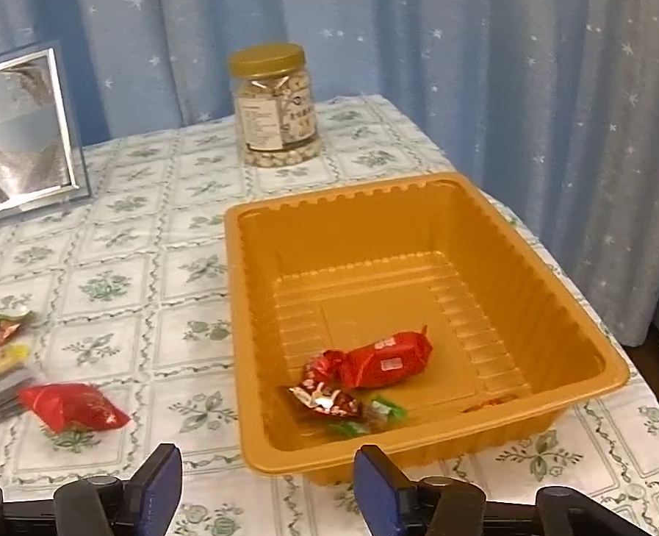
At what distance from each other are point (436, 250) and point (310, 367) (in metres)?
0.193

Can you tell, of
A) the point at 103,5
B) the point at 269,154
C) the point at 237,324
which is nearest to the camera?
the point at 237,324

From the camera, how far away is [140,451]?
332 millimetres

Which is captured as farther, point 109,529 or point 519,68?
point 519,68

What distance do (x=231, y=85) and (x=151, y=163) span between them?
0.176m

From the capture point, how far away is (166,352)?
41.4cm

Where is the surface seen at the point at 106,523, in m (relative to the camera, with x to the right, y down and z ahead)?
(-0.034, 0.039, 0.073)

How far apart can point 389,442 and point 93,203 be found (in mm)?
536

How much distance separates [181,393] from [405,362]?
0.159m

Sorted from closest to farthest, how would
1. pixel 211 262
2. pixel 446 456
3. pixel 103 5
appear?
1. pixel 446 456
2. pixel 211 262
3. pixel 103 5

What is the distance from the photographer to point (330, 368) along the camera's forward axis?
1.184 feet

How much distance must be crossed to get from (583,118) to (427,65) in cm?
39.4

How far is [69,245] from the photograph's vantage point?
561mm

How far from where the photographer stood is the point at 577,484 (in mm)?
288

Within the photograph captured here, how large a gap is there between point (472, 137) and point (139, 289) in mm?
802

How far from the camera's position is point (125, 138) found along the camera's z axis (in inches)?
33.27

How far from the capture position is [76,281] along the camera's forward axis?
502 mm

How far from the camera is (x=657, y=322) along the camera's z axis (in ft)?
4.503

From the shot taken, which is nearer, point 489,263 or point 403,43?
point 489,263

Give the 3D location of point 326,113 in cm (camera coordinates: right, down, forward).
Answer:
(-0.1, -23.8, 82.7)

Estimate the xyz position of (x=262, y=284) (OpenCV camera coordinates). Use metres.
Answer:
(-0.054, 0.014, 0.444)

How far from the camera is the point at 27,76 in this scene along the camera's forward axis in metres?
0.594

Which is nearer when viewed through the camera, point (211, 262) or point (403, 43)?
point (211, 262)
